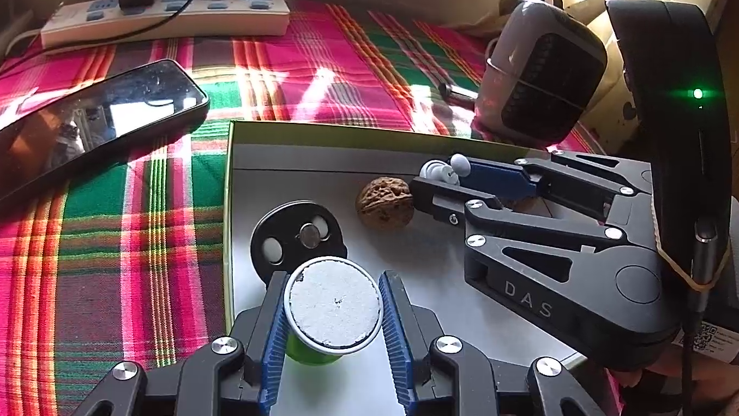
> Which object has the greater depth, the white cap or the black phone?
black phone
> How wide is the walnut from the gripper's point of view? Use inches. Number only.
1.2
> How far is the shallow green-rimmed tray near (246,141) located from the white power strip near (236,22)? Use inches. Number only.
7.1
> Would you say the white power strip or the walnut is farther from the camera?
white power strip
